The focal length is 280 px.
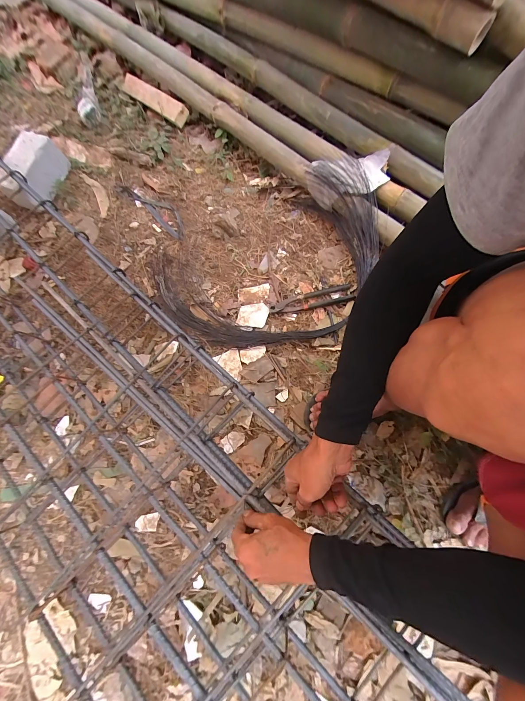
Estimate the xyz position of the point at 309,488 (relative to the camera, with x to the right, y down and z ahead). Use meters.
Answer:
(0.065, 0.191, 0.381)

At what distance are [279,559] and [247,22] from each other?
121.0 centimetres

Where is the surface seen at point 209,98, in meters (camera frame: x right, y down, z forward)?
(-0.153, -0.724, 0.794)

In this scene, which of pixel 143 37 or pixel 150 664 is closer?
pixel 150 664

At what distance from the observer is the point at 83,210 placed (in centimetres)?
82.4

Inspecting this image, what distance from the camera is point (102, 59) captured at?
2.971ft

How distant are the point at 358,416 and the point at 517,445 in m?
0.196

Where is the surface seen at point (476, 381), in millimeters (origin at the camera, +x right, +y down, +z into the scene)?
(138, 20, 178)

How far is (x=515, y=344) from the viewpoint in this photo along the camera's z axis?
0.163 meters

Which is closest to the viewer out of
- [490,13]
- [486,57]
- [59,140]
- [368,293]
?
[368,293]

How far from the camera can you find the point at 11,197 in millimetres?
791

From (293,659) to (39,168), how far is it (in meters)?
1.301

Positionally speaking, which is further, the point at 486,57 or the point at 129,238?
the point at 129,238

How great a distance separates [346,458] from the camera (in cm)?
37.7

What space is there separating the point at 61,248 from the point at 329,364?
2.690 ft

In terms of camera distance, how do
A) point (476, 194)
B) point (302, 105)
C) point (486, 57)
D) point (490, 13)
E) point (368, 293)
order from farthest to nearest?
point (302, 105) > point (486, 57) > point (490, 13) > point (368, 293) > point (476, 194)

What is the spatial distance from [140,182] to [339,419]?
89.1cm

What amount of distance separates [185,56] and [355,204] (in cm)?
68.2

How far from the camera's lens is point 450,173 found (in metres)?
0.242

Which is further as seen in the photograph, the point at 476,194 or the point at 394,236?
the point at 394,236

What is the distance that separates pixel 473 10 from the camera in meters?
0.455

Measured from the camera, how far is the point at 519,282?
21.1 centimetres

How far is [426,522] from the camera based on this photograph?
562 mm
